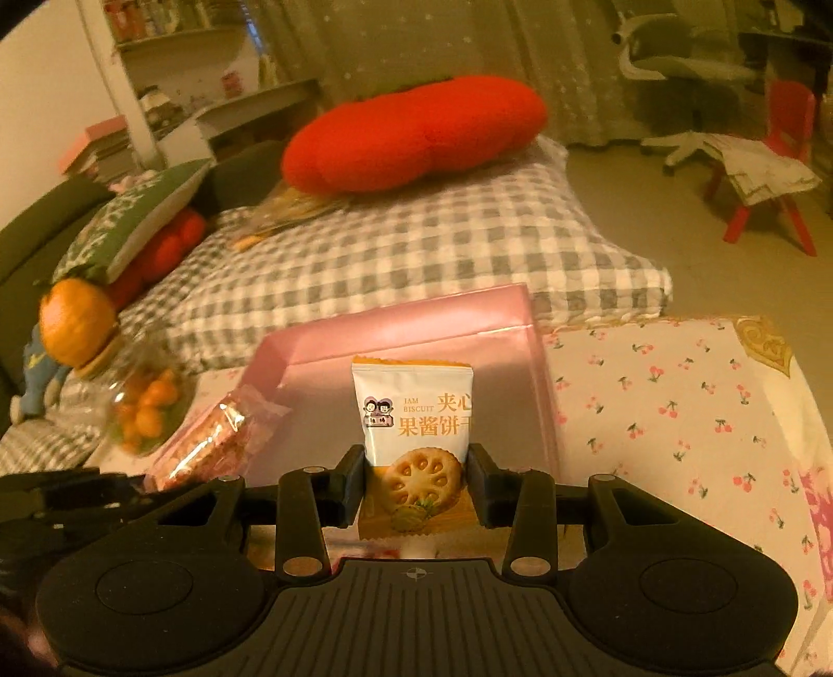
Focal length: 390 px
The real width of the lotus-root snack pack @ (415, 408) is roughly 3.3 centimeters.
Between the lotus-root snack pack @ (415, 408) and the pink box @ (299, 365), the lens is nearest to the lotus-root snack pack.
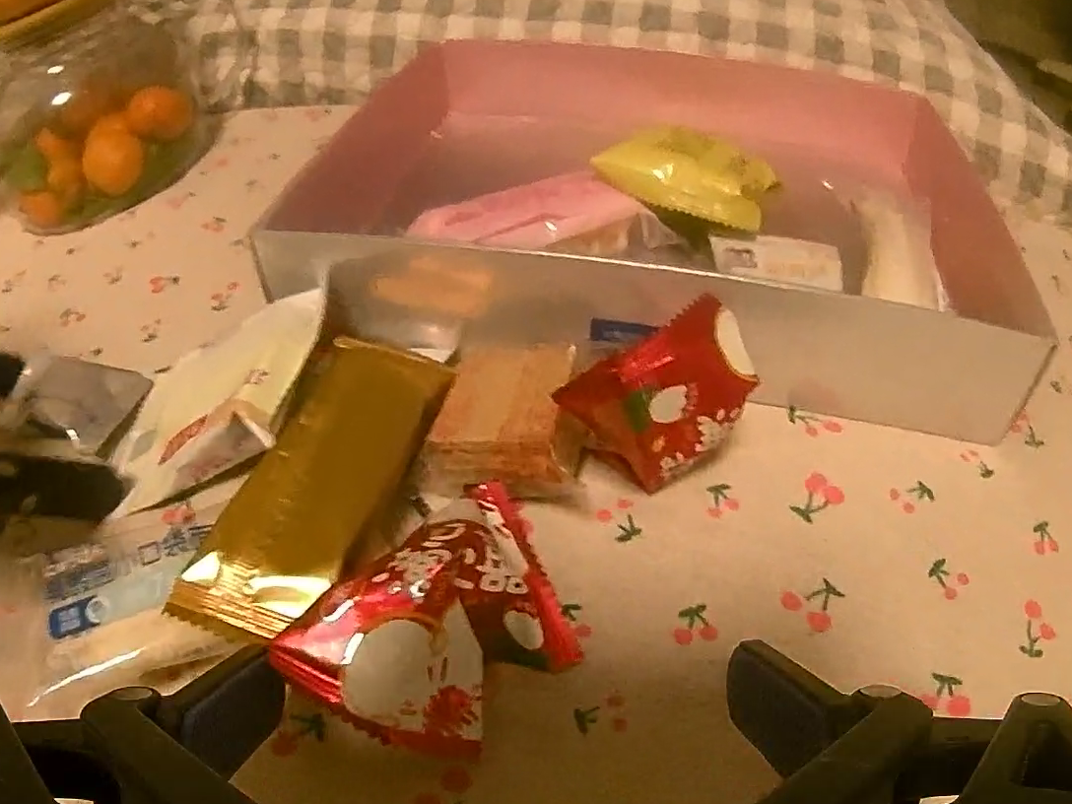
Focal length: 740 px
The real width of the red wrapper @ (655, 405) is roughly 4.4 centimeters.
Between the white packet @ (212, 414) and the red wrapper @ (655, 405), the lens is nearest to the red wrapper.
